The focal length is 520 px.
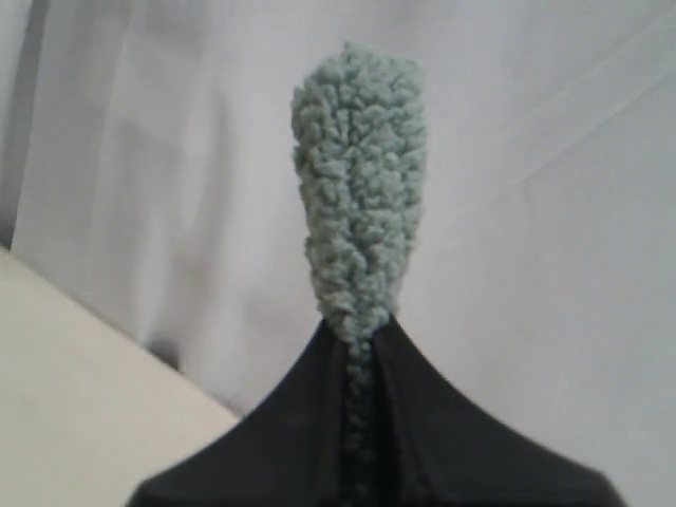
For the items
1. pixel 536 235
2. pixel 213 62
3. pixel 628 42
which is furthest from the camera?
pixel 213 62

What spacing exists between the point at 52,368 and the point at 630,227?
44.1 centimetres

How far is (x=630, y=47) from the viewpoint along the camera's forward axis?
28.9 centimetres

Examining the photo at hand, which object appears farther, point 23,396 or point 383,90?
point 23,396

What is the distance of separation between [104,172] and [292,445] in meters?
0.445

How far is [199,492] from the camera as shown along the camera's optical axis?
0.173ft

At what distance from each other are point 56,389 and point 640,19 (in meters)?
0.475

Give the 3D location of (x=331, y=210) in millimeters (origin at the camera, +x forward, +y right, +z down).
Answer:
(106, -1, -5)

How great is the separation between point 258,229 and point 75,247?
0.682 ft

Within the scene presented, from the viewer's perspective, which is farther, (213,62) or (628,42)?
(213,62)

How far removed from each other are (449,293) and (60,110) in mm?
365

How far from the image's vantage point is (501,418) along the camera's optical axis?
36.6 centimetres

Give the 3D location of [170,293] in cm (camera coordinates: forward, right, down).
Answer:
(46.5, -14.8, 5.3)

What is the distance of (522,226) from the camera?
0.333 meters

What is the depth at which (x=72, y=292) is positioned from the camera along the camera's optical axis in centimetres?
52.0

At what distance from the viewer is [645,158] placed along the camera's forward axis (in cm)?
29.4

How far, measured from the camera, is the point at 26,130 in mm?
488

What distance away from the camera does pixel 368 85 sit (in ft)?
0.348

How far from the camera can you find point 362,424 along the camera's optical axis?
100 millimetres

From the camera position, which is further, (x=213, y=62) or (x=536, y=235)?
(x=213, y=62)

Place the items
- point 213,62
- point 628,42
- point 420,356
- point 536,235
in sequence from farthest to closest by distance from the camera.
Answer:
point 213,62 > point 536,235 > point 628,42 > point 420,356

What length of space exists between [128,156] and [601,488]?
445mm

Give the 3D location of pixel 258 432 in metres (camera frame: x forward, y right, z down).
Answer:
(0.070, -0.010, 0.027)
